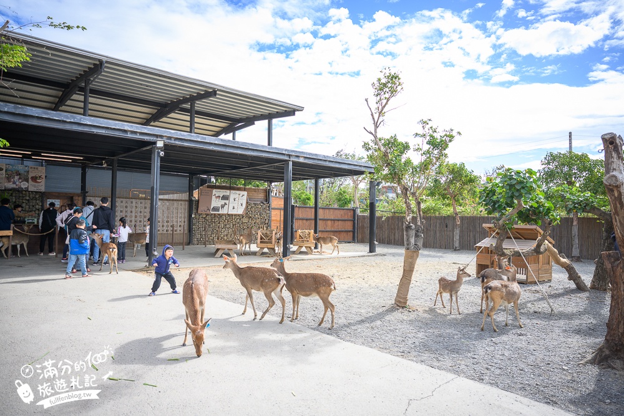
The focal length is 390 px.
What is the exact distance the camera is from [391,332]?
5.70 m

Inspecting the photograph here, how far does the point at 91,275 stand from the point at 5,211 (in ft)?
18.0

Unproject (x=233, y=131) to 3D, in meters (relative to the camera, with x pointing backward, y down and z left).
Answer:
(-16.91, -3.30, 3.39)

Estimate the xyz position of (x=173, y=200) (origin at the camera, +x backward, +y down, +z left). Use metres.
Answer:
(-19.17, -0.37, 6.79)

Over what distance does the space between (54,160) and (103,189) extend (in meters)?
2.17

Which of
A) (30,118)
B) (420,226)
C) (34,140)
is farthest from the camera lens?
(34,140)

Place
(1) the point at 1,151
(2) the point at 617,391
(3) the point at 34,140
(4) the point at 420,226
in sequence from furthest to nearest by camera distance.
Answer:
(1) the point at 1,151 → (3) the point at 34,140 → (4) the point at 420,226 → (2) the point at 617,391

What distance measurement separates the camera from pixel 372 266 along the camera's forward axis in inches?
530

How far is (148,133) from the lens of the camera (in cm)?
1061

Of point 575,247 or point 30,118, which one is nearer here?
point 30,118

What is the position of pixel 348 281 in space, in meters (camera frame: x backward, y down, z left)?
(-10.23, 1.93, -0.96)

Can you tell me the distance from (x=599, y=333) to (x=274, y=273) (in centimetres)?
496

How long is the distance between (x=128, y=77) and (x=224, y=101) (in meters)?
3.28

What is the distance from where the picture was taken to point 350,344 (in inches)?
198

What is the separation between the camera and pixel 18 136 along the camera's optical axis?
11.3 metres

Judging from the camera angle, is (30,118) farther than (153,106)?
No

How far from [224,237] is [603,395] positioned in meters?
18.6

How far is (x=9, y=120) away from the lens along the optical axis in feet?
27.3

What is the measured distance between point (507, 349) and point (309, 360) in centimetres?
260

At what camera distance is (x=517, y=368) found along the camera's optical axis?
14.3ft

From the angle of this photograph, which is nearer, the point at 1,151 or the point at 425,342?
the point at 425,342

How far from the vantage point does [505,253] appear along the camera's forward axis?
330 inches

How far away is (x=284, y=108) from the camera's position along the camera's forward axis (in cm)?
1405
